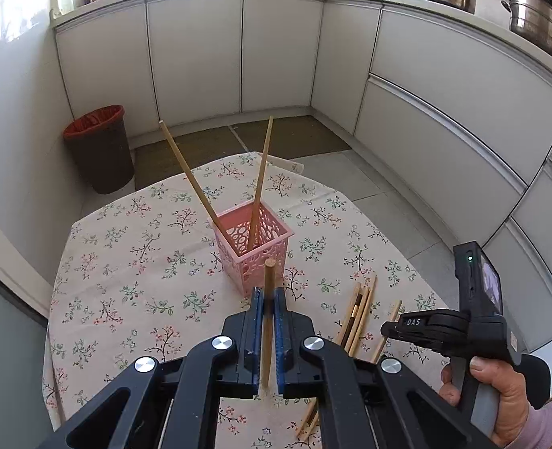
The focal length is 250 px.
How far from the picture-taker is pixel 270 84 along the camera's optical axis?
1.108 m

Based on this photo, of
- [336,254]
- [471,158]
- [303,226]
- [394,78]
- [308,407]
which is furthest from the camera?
[394,78]

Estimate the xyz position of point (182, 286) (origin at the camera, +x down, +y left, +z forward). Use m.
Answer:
(0.092, 0.138, 0.341)

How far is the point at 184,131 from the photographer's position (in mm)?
1123

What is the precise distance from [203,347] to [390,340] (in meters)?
0.327

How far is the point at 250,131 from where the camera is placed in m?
1.195

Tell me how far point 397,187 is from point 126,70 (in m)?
1.249

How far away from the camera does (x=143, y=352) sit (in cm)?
26.6

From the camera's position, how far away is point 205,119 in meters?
1.127

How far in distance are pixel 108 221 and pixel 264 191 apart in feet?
1.051

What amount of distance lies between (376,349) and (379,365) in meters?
0.288

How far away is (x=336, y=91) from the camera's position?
1057 millimetres

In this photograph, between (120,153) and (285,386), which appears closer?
(285,386)

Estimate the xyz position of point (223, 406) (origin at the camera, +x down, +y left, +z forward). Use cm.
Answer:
(21.8, 6.2, 23.4)

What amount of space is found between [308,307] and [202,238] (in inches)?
8.03

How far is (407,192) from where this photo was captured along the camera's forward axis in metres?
0.905

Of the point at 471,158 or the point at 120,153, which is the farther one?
the point at 120,153

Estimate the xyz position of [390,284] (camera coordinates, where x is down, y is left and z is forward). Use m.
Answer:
(0.097, -0.187, 0.366)

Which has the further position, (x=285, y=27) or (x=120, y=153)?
(x=285, y=27)

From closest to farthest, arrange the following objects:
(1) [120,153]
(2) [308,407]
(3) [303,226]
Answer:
(2) [308,407] → (3) [303,226] → (1) [120,153]

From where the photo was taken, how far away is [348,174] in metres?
1.012

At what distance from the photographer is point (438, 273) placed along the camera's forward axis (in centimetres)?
70.1

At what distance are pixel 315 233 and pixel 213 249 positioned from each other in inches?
6.86
